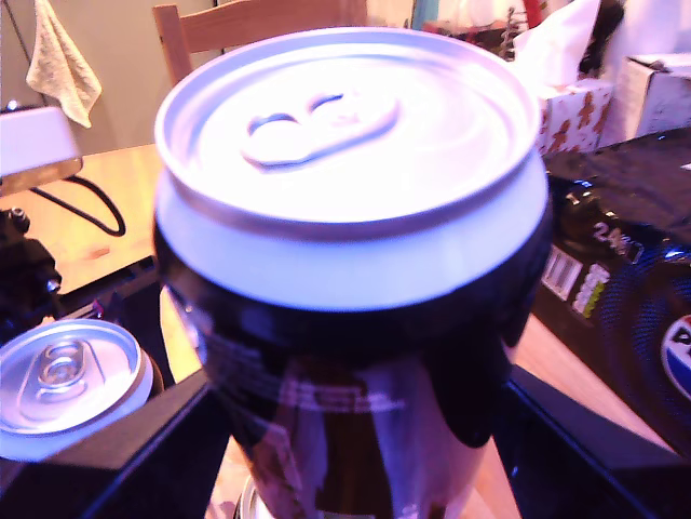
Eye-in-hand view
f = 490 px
<question>By what amount is point [2, 81] deeper than the raised can at [351, 271], in millimeters? Just the number.</question>
<answer>1563</answer>
<question>By what amount is point [69, 308] deeper than point [93, 403], in millimeters? Just the number.</question>
<answer>37</answer>
<question>By what amount is point [672, 112] deeper than point [415, 295], in millimeters? Just the number.</question>
<answer>423</answer>
<question>I need to know: is point [206, 235] over 92 millimetres from the camera? Reply YES or NO.</question>
<answer>NO.</answer>
<question>What's the distance from my viewpoint to point [92, 492], in millimeters? Just the number.</question>
<answer>69</answer>
<question>How far apart are the raised can at [351, 271] and point [415, 295] in real space, point to point, in millimeters? Just the number.</question>
<answer>8</answer>
